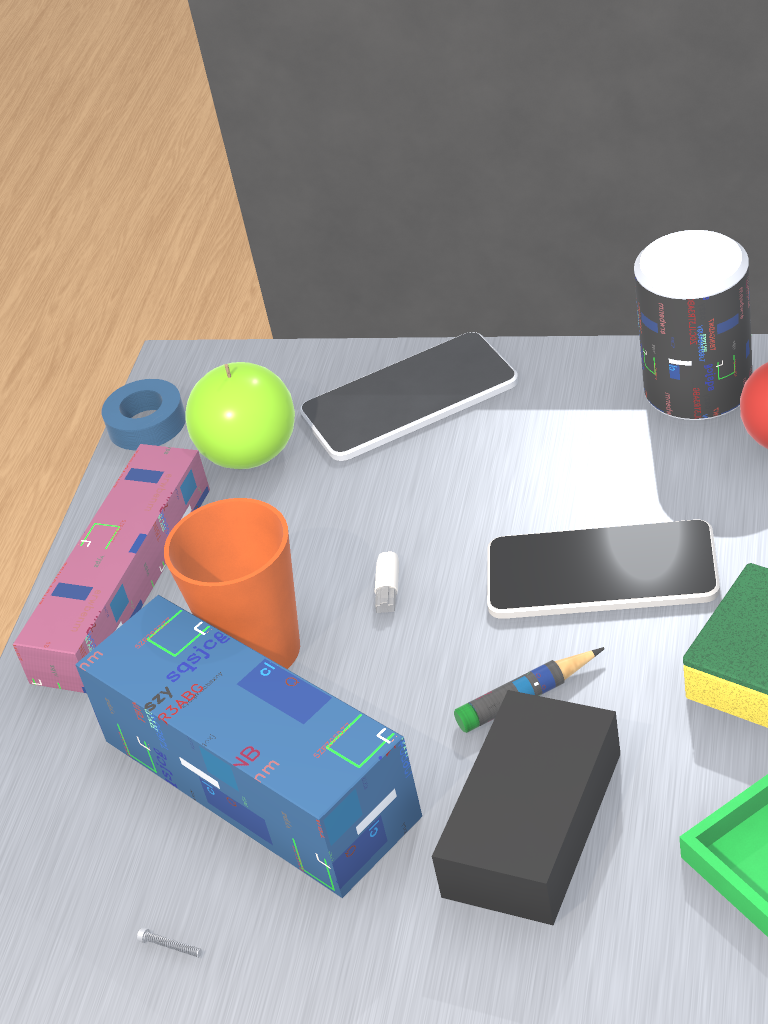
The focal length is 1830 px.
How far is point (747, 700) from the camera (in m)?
1.029
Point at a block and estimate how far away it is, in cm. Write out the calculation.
Pixel: (528, 807)
Opposite edges: (485, 908), (566, 701)
Size in the image = sqrt((566 - 485)^2 + (908 - 701)^2) = 222 px
Real size ≈ 12.6 cm
Distance from the camera = focal length * real size / size in the image = 1830 * 12.6 / 222 = 103.9 cm
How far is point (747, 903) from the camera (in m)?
0.938
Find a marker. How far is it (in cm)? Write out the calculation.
Pixel: (522, 684)
Opposite edges: (457, 723), (604, 648)
Size in the image = sqrt((604 - 457)^2 + (723 - 648)^2) = 165 px
Real size ≈ 10.2 cm
Distance from the camera = focal length * real size / size in the image = 1830 * 10.2 / 165 = 113.1 cm
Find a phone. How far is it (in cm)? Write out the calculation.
Pixel: (602, 569)
Opposite edges: (487, 578), (715, 559)
Size in the image = sqrt((715 - 487)^2 + (578 - 559)^2) = 229 px
Real size ≈ 14.2 cm
Distance from the camera = focal length * real size / size in the image = 1830 * 14.2 / 229 = 113.5 cm
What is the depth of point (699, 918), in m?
0.952
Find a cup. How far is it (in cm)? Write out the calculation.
Pixel: (233, 554)
Opposite edges: (221, 500), (236, 639)
Size in the image = sqrt((236 - 221)^2 + (639 - 500)^2) = 140 px
Real size ≈ 8.6 cm
Distance from the camera = focal length * real size / size in the image = 1830 * 8.6 / 140 = 112.4 cm
